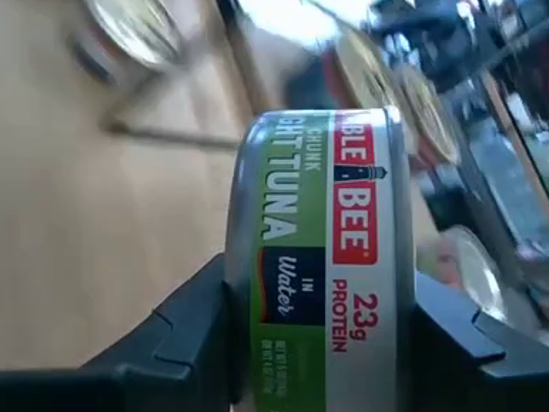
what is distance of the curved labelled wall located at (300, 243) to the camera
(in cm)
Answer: 8.2
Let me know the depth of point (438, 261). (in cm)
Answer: 31.2
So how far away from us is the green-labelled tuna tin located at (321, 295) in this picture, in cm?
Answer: 8.0
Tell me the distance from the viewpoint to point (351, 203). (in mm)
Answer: 83
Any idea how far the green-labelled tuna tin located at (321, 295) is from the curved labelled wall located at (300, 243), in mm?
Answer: 10
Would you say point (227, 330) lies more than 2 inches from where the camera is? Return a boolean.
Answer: True
